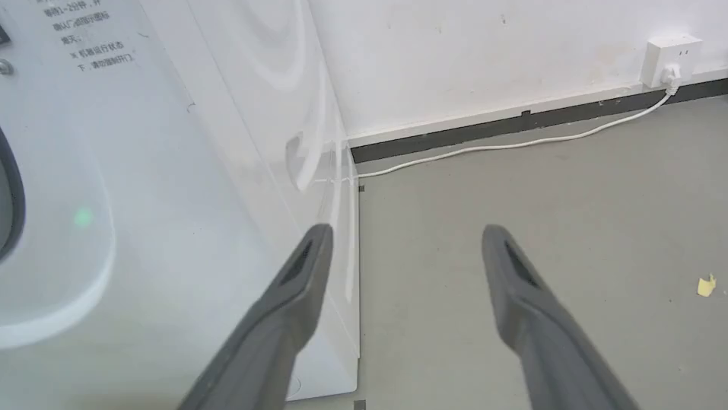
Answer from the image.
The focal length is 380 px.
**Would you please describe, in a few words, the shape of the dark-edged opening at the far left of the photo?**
Round, partly cut off

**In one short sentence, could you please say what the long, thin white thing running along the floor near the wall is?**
It is a white power cord.

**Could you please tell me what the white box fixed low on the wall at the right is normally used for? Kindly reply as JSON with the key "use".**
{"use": "supplying electricity to plugged-in devices"}

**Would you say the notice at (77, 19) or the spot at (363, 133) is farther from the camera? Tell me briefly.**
Probably the spot at (363, 133).

